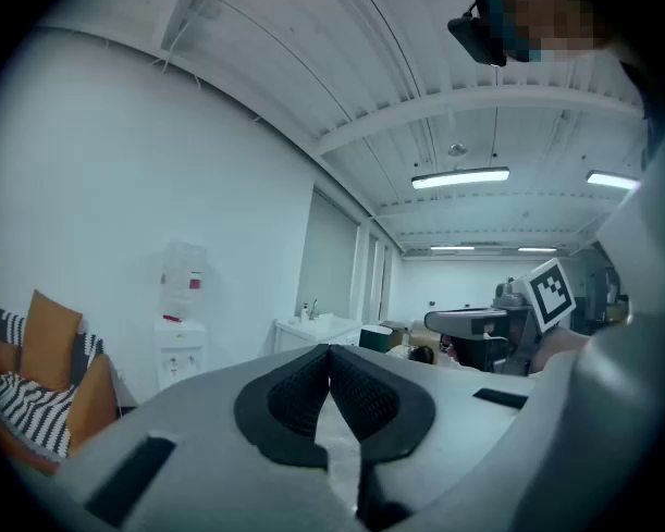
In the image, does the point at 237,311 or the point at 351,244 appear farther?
the point at 351,244

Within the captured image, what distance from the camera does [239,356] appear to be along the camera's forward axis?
120.2 centimetres

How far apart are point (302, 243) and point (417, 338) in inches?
106.34

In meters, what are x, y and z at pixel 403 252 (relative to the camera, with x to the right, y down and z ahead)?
(2.322, -0.426, 5.138)

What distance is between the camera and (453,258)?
4.43m

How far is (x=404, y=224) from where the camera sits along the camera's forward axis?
12.550 ft

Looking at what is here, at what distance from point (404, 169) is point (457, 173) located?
2.484 feet

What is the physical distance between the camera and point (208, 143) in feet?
3.00

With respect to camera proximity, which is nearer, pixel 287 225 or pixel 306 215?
pixel 287 225

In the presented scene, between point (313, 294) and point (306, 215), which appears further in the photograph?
point (313, 294)

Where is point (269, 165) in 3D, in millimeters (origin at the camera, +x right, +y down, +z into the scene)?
(-621, -997, 1407)

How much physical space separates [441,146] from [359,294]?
2598 millimetres

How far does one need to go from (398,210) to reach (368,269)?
4.660 ft

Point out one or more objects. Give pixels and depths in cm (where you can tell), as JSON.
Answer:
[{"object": "white ceiling", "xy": [304, 75]}, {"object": "long strip lamps", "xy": [459, 180], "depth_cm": 148.5}]

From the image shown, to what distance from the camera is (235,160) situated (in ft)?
3.70

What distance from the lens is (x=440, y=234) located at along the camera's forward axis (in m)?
3.91

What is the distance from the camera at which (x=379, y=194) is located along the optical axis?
2743mm

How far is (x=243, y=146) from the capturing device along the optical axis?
1.16 m
